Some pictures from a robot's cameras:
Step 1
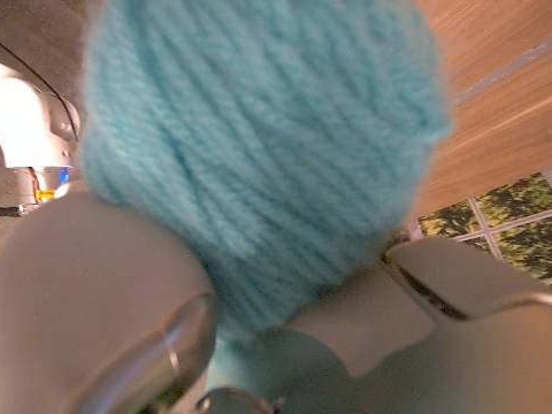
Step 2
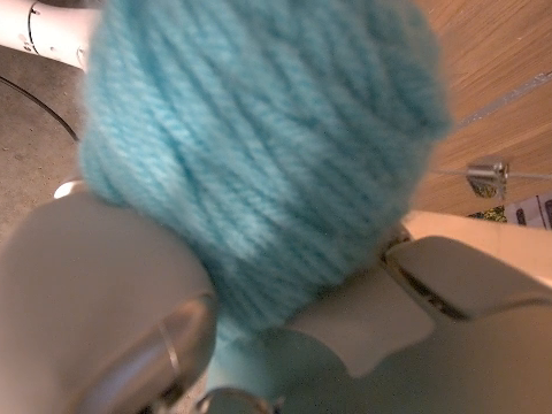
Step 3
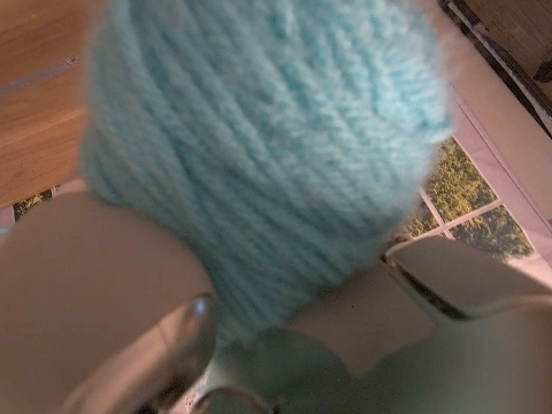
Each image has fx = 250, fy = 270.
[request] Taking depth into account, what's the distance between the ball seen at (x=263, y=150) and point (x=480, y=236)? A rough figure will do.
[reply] Roughly 66 centimeters.
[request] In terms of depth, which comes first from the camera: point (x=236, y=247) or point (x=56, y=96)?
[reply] Point (x=236, y=247).
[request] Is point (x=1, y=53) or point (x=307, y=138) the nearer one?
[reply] Point (x=307, y=138).
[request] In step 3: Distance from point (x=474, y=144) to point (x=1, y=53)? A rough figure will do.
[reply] Roughly 92 centimeters.
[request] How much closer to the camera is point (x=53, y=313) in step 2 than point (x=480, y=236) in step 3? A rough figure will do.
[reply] 50 centimeters.
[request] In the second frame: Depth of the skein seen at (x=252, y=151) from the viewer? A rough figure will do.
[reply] Roughly 6 centimeters.
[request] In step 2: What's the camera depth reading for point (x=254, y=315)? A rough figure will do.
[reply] Roughly 6 centimeters.
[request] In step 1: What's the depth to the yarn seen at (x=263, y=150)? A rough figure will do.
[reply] Roughly 6 centimeters.
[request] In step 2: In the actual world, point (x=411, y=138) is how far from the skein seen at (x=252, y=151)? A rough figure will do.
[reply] Roughly 4 centimeters.
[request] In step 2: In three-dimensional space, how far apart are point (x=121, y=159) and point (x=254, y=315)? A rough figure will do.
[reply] Roughly 5 centimeters.
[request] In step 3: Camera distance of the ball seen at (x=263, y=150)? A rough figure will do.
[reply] Roughly 6 centimeters.
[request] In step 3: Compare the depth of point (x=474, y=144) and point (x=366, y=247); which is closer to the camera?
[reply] Point (x=366, y=247).
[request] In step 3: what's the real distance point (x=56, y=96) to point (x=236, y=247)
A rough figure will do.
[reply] Roughly 62 centimeters.
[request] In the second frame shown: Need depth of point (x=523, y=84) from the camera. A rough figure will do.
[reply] Roughly 40 centimeters.
